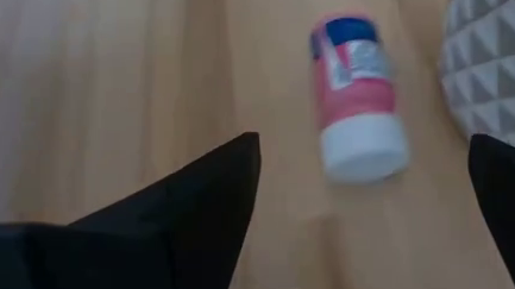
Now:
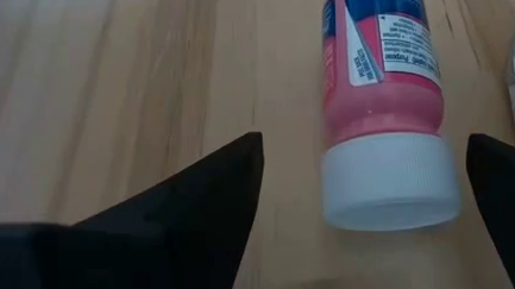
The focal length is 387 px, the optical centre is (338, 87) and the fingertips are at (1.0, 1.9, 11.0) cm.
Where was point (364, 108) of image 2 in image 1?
[343, 102]
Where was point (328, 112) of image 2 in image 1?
[321, 107]
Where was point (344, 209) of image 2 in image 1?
[337, 165]
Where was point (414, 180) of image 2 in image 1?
[379, 141]
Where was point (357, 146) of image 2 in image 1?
[341, 125]
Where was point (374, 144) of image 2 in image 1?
[351, 123]
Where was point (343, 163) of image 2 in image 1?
[334, 137]
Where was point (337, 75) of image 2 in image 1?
[324, 83]
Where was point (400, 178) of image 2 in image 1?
[370, 141]
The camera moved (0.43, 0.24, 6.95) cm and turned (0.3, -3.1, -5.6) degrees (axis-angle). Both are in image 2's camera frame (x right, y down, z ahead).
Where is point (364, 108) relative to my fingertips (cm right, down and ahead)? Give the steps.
In image 1: (343, 102)
Lens distortion: small
Without the rotation = (343, 102) rotated by (-0.3, 3.1, 5.6) degrees = (362, 106)
Parallax in x = 362 - 364 = -2 px, too small to triangulate
Depth ≈ 10.1 cm
Right of the camera = (x - centre x) · depth / focal length = (364 - 338) · 10.1 / 387 = 0.7 cm
Down from the camera = (y - centre y) · depth / focal length = (108 - 87) · 10.1 / 387 = 0.5 cm
Offset = (right, down, depth) - fingertips = (0.7, 0.5, 10.1) - (1.0, 1.9, 11.0) = (-0.3, -1.4, -0.9) cm
Between the fingers? maybe
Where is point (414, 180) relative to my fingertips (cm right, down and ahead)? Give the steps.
In image 1: (379, 141)
Lens distortion: small
Without the rotation = (379, 141) rotated by (-0.3, 3.1, 5.6) degrees = (395, 148)
Parallax in y = 148 - 180 = -32 px
Pixels from centre = 148 - 87 = 61 px
Depth = (focal length · move down - pixels from centre · move ahead) / parallax = (387 · 0.24 - 61 · 6.95) / (-32) = (92.88 - 423.95) / (-32) = -331.07 / (-32) = 10.3 cm
Right of the camera = (x - centre x) · depth / focal length = (414 - 338) · 10.3 / 387 = 2.0 cm
Down from the camera = (y - centre y) · depth / focal length = (180 - 87) · 10.3 / 387 = 2.5 cm
Offset = (right, down, depth) - fingertips = (2.0, 2.5, 10.3) - (1.0, 1.9, 11.0) = (1.0, 0.6, -0.7) cm
Between the fingers? yes
